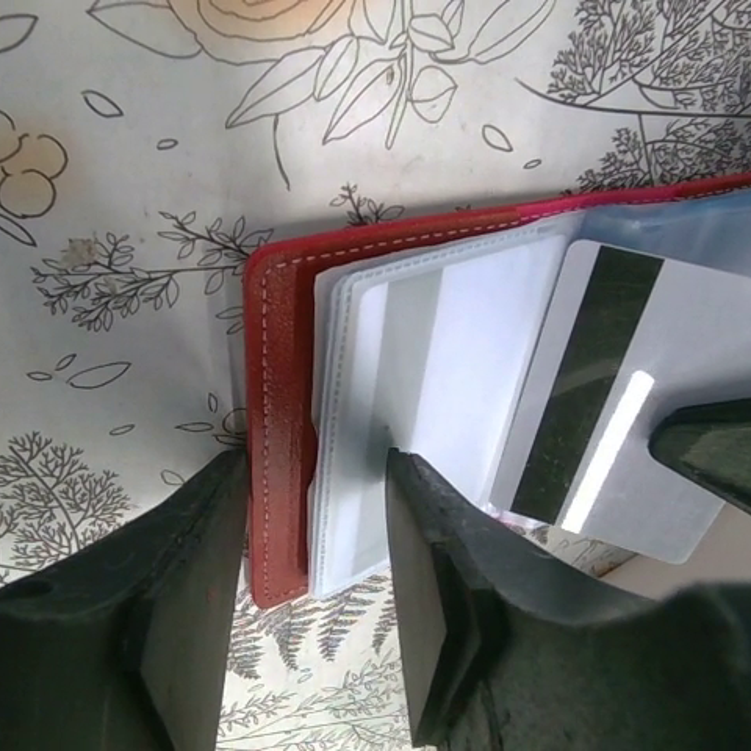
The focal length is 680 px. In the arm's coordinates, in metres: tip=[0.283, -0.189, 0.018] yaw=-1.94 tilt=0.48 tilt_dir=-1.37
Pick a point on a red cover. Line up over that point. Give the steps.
Red cover: at (283, 269)
Spot straight below the gripper: (320, 467)
Offset right in the picture ≈ -0.006 m
Offset up in the picture ≈ 0.049 m
Picture right, in the arm's axes = (cos(yaw), sin(yaw)) = (cos(-1.94), sin(-1.94)) = (-0.361, -0.933)
Picture up, in the arm's axes = (-sin(yaw), cos(yaw)) = (0.933, -0.361)
Move = offset right × picture right + offset up × picture up = -0.006 × (-0.361, -0.933) + 0.049 × (0.933, -0.361) = (0.048, -0.012) m
New position = tip + move = (0.283, -0.189) + (0.048, -0.012) = (0.331, -0.201) m
Length of the move = √(0.048² + (-0.012)²) = 0.049 m
Lined up to begin with (within 0.02 m)? 0.049 ≥ 0.02, so no
